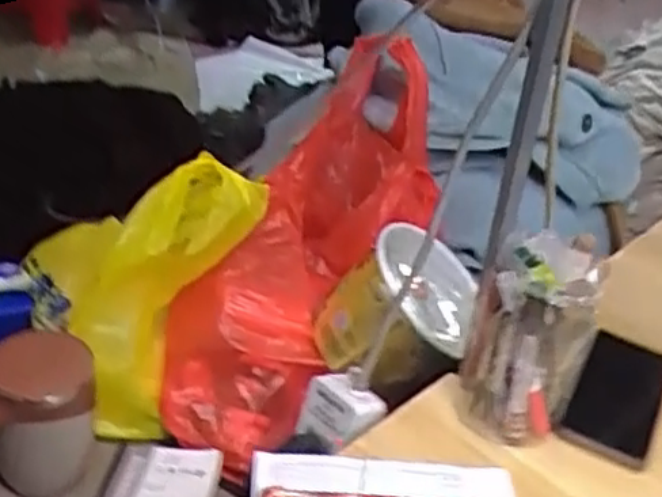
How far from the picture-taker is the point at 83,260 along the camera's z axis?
894 mm

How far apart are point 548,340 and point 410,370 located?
17.6 cm

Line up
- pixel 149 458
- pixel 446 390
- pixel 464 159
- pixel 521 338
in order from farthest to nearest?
1. pixel 464 159
2. pixel 149 458
3. pixel 446 390
4. pixel 521 338

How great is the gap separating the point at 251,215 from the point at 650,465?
411 mm

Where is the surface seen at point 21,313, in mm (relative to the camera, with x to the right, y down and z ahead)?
(-322, 67, 910)

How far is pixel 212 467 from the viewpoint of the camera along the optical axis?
81.5cm

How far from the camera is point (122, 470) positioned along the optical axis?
818 mm

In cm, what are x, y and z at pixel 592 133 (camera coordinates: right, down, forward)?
(29.5, -12.9, 99.0)

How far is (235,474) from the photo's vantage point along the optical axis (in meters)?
0.823

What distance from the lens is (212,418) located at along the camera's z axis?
2.727 ft

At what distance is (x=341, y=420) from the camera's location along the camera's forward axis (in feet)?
2.283

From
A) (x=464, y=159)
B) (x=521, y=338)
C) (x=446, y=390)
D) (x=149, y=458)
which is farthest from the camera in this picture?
(x=464, y=159)

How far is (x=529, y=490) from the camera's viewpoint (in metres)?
0.643

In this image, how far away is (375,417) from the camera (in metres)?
0.690

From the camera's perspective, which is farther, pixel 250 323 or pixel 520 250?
pixel 250 323

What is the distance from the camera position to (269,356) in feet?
2.726

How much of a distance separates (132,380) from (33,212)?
85.8 centimetres

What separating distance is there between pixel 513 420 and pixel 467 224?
393 mm

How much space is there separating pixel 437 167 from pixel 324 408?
438 millimetres

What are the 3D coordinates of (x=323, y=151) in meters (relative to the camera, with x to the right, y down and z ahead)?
(-0.009, -0.118, 1.070)

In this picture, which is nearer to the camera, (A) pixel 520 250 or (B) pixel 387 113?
(A) pixel 520 250

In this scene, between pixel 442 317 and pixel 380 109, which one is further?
pixel 380 109

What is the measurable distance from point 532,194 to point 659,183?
128.5 cm
